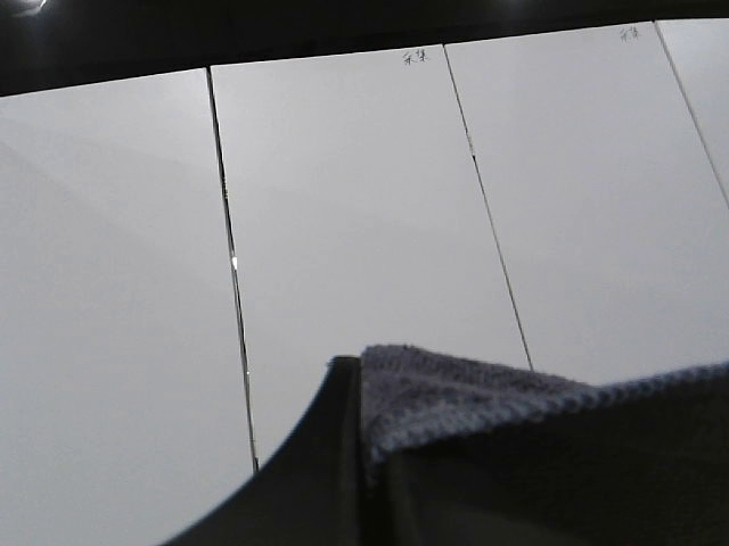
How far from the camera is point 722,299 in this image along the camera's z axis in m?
0.76

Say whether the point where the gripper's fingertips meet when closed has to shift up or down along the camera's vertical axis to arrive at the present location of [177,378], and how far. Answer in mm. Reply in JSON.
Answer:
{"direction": "down", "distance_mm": 118}

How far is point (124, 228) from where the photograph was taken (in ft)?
2.31

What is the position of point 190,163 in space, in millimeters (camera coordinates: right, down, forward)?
(-226, -112, 743)

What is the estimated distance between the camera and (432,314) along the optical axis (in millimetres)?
711

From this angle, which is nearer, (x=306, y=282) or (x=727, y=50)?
(x=306, y=282)

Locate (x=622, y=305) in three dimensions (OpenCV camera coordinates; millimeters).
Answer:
(341, 75, 742)

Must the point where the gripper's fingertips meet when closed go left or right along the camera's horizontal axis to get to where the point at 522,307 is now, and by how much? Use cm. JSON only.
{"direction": "right", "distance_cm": 20.6}

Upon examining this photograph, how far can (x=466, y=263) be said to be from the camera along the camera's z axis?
2.421 feet

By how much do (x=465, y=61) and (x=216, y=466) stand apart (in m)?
0.65

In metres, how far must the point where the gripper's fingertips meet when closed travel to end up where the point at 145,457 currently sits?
0.58

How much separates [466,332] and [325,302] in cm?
18.2

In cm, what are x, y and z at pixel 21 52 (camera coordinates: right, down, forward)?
(-47.9, -27.5, 79.6)

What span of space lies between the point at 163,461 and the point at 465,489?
0.63 meters

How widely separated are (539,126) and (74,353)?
676 millimetres

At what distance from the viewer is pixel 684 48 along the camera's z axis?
884mm

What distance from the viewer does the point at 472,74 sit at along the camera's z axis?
0.84 m

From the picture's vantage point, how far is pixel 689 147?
0.83 metres

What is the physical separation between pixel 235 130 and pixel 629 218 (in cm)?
55.5

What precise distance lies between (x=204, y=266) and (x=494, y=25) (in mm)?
580

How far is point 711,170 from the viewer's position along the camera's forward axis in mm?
816

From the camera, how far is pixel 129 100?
768 millimetres

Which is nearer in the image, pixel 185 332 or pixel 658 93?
pixel 185 332

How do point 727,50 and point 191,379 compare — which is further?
point 727,50

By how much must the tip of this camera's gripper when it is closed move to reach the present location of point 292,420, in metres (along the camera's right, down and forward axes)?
(-0.081, 0.168, 0.532)
